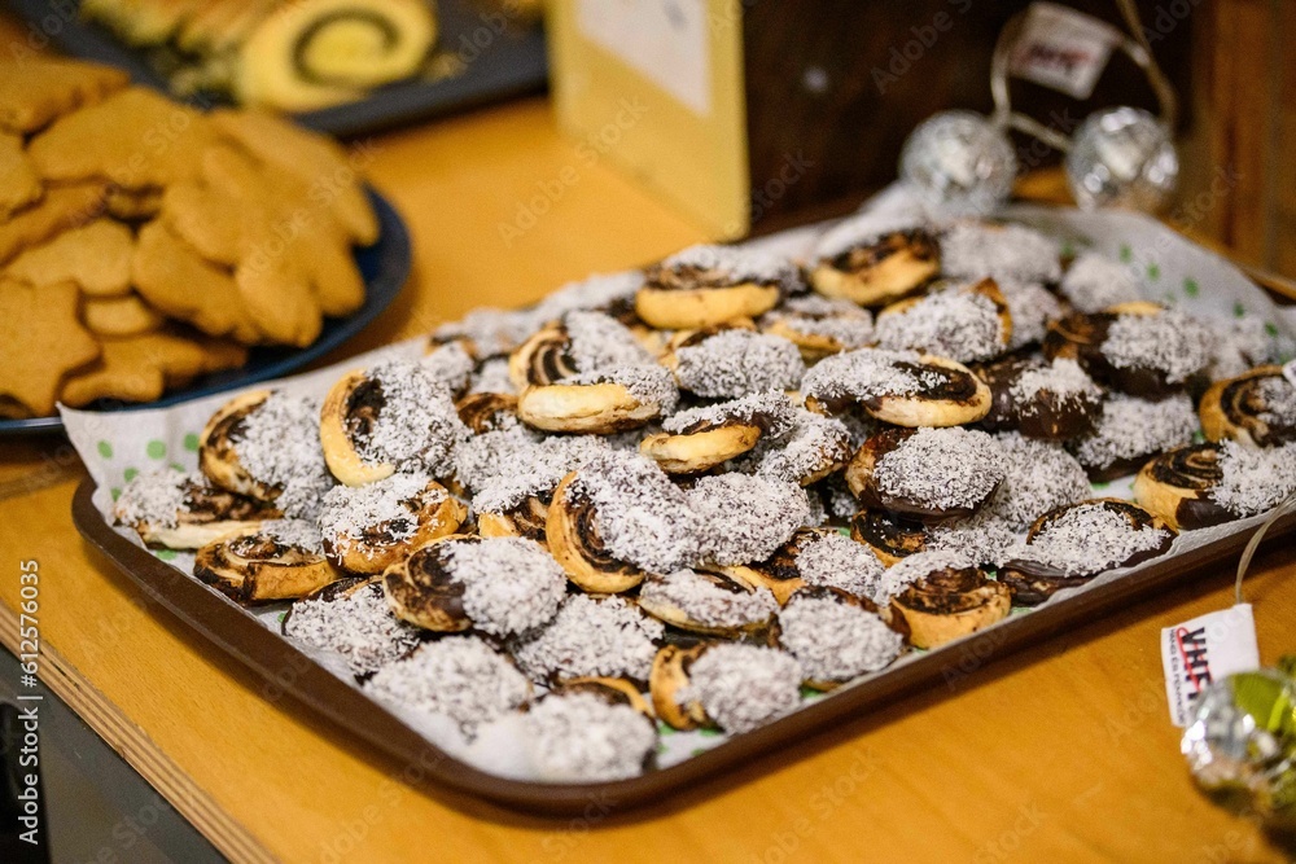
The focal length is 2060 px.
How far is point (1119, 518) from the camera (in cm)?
56.8
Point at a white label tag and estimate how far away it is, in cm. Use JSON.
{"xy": [1205, 656], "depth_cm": 53.8}
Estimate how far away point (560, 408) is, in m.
0.584
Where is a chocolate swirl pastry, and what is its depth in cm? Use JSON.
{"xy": [902, 394], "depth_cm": 58.2}
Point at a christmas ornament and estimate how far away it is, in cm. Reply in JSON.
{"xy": [1122, 161], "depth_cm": 71.7}
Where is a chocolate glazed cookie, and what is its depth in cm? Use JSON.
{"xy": [1059, 577], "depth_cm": 55.4}
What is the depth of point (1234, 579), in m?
0.584
